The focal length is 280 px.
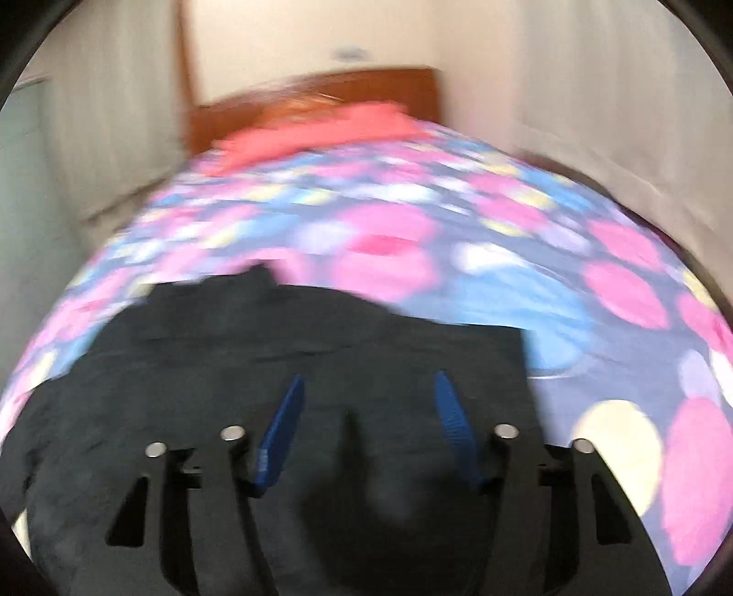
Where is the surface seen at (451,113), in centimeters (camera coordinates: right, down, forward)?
(43.1, -103.8, 119.6)

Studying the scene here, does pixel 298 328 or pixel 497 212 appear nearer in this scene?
pixel 298 328

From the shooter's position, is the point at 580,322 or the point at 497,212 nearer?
the point at 580,322

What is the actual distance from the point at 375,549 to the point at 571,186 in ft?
2.331

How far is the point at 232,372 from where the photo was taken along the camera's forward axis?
0.659ft

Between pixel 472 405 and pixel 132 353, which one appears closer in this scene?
pixel 472 405

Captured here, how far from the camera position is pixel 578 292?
25.0 cm

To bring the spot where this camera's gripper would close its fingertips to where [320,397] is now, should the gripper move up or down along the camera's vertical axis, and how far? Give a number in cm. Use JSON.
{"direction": "down", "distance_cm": 2.3}

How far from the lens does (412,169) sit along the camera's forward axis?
1.976ft

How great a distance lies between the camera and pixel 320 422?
0.550 feet

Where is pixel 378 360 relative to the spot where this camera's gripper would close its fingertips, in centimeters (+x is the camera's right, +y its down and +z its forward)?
(0.5, 0.1, 7.1)

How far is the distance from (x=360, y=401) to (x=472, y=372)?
0.078m

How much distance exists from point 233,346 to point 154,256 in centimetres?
42.1

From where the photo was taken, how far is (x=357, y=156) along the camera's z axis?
2.484 feet

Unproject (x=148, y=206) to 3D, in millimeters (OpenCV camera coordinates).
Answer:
(-923, -425, 844)

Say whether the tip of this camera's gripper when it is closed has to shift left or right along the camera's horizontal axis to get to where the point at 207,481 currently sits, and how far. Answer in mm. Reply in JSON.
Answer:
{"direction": "left", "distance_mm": 41}

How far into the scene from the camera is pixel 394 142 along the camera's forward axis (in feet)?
2.996

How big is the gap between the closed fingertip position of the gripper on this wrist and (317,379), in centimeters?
7.4

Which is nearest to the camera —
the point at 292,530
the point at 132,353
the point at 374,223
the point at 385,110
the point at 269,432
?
the point at 269,432

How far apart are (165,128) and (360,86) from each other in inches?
45.98

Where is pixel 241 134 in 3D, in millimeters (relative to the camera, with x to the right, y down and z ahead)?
(-664, -893, 1135)

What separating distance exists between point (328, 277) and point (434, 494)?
9.66 inches

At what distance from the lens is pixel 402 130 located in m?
0.958

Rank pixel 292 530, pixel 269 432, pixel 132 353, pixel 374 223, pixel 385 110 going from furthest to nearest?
1. pixel 385 110
2. pixel 374 223
3. pixel 132 353
4. pixel 292 530
5. pixel 269 432

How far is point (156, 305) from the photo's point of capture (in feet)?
0.839

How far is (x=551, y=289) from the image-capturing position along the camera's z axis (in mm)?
260

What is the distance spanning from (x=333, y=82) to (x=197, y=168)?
0.851m
